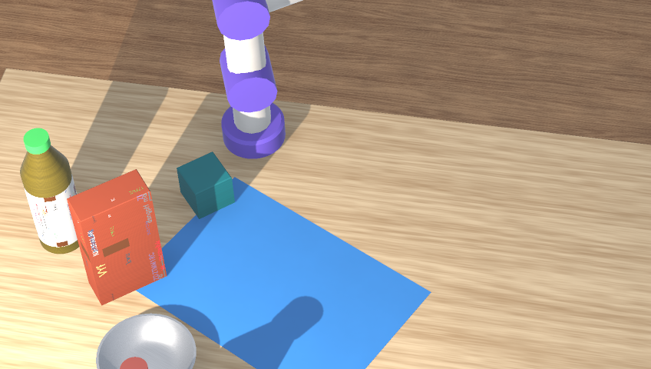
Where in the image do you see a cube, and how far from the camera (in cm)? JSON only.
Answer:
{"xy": [206, 184], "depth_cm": 187.2}

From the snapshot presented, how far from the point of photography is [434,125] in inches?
78.50

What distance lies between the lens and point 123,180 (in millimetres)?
1729

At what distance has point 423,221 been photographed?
1.89 meters

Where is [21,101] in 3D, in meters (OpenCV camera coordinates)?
(-0.421, -0.114, 2.045)

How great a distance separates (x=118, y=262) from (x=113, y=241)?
43mm

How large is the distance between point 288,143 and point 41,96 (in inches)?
14.03

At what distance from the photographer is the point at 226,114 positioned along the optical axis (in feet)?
6.46

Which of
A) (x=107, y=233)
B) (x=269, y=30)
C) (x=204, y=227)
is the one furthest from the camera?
(x=269, y=30)

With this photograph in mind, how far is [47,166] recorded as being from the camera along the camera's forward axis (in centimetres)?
176.3

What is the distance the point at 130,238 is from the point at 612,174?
2.086 feet

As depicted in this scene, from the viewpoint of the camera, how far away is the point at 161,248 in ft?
5.92

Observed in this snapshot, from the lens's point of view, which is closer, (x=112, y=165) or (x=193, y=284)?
(x=193, y=284)

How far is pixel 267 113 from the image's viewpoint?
193.8 centimetres

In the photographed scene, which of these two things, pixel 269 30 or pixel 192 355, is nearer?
pixel 192 355

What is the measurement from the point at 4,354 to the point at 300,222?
0.40 meters

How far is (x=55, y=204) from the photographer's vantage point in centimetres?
180.0

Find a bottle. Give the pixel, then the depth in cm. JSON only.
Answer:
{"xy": [48, 192], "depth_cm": 178.1}

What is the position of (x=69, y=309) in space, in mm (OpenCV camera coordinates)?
(-315, 154, 1821)
